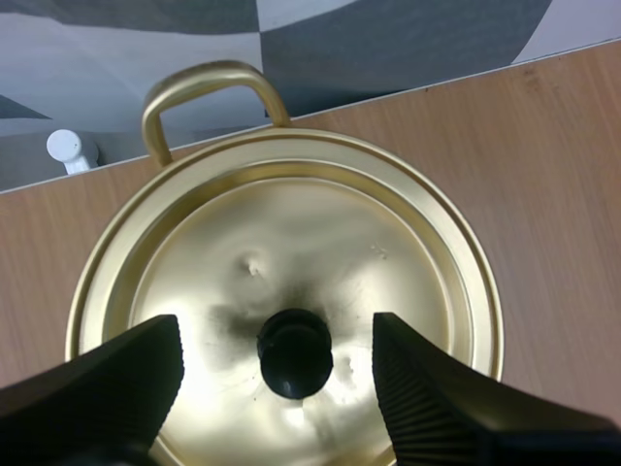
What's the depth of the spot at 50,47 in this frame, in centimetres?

Approximately 15.8 cm.

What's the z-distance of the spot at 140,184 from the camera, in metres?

Approximately 0.215 m.

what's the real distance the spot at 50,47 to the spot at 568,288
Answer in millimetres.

Approximately 306 mm.

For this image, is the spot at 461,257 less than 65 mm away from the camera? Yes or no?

No.

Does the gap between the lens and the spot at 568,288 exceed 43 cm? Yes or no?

No.

